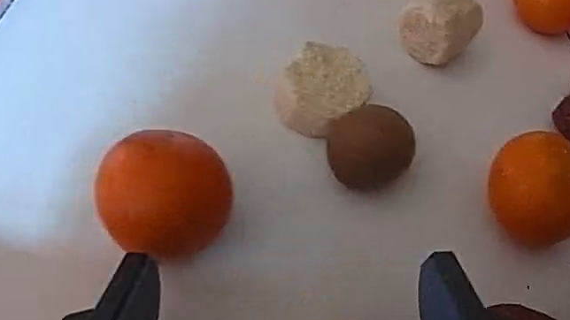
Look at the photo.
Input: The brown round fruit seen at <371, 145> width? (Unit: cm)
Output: Approximately 2.5 cm
